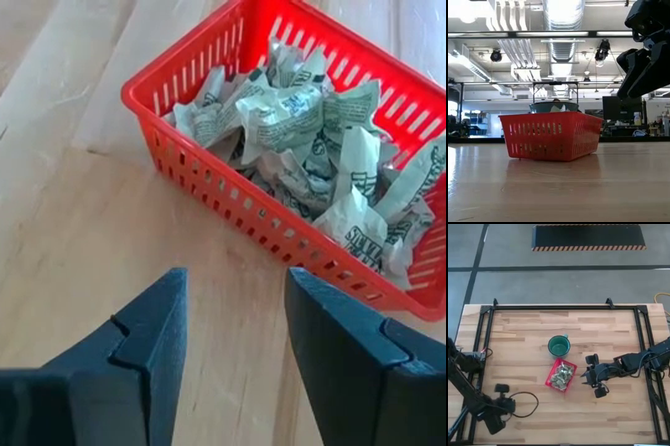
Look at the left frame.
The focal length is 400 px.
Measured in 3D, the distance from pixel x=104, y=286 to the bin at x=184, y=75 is 10.4 cm.
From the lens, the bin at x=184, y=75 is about 18.8 cm away.
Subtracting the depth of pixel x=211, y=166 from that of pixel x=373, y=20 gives 14.5 cm.
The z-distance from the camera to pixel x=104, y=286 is 18.1 cm.
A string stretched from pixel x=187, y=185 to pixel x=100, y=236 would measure 4.8 cm.
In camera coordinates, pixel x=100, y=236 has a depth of 19.0 cm.
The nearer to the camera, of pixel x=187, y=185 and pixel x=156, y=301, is pixel x=156, y=301.
